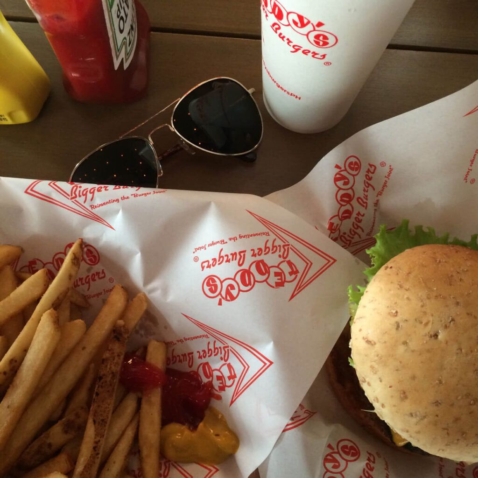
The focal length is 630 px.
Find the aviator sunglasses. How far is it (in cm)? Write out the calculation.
Location: (195, 130)
Edge pixels: (71, 181), (256, 104)
Size in the image = sqrt((256 - 71)^2 + (181 - 104)^2) = 200 px
Physical size: about 13.3 cm
Distance from the camera = focal length * physical size / size in the image = 630 * 13.3 / 200 = 41.9 cm
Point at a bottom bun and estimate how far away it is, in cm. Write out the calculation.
Location: (356, 395)
Edge pixels: (332, 350), (405, 452)
Size in the image = sqrt((405 - 332)^2 + (452 - 350)^2) = 125 px
Physical size: about 7.6 cm
Distance from the camera = focal length * physical size / size in the image = 630 * 7.6 / 125 = 38.3 cm
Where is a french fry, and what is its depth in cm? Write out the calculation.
Location: (129, 318)
Edge pixels: (95, 361), (145, 295)
Size in the image = sqrt((145 - 95)^2 + (361 - 295)^2) = 83 px
Physical size: about 4.8 cm
Distance from the camera = focal length * physical size / size in the image = 630 * 4.8 / 83 = 36.4 cm
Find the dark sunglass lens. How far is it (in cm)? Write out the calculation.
Location: (219, 117)
Edge pixels: (176, 106), (261, 129)
Size in the image = sqrt((261 - 176)^2 + (129 - 106)^2) = 88 px
Physical size: about 5.9 cm
Distance from the camera = focal length * physical size / size in the image = 630 * 5.9 / 88 = 42.2 cm
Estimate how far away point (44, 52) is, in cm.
44.6
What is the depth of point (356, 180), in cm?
38.5
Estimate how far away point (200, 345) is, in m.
0.384
